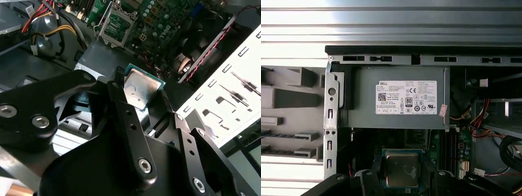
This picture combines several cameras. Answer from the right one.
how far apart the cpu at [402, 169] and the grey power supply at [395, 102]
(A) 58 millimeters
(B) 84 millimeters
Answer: (B) 84 millimeters
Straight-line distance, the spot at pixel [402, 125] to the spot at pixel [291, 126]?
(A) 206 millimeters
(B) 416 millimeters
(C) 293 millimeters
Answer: (C) 293 millimeters
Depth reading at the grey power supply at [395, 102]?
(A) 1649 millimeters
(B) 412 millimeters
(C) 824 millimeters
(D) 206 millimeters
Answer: (D) 206 millimeters
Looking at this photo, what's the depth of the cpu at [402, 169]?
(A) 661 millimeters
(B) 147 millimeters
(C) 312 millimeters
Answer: (B) 147 millimeters
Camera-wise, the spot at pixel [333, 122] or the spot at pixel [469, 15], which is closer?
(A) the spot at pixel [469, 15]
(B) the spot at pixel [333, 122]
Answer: (B) the spot at pixel [333, 122]
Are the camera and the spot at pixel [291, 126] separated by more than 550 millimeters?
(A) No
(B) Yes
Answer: (A) No
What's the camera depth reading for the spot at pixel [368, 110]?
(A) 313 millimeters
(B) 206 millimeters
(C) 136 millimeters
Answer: (B) 206 millimeters
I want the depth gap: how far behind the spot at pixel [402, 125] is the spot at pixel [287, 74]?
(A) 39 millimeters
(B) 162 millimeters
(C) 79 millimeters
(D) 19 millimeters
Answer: (B) 162 millimeters
